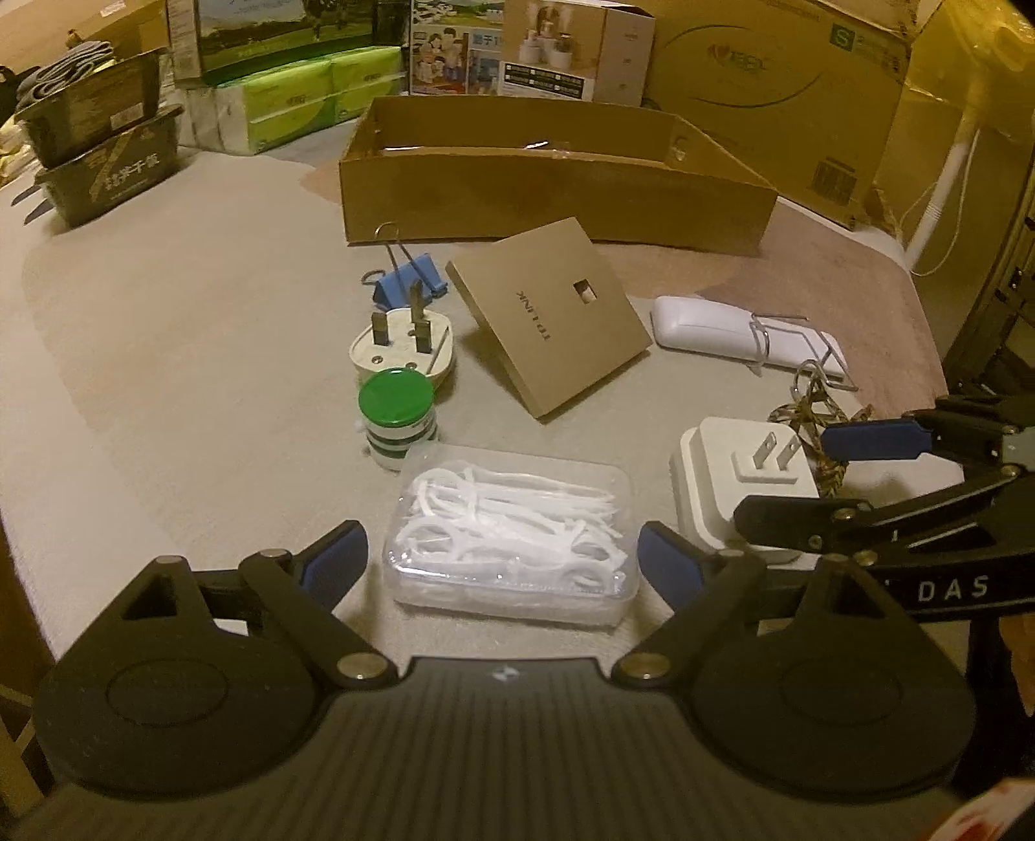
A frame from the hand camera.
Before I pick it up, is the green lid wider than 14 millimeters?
Yes

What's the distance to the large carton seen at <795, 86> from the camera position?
About 389 millimeters from the camera.

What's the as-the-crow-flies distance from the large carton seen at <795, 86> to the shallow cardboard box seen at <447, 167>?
About 449 millimeters apart.

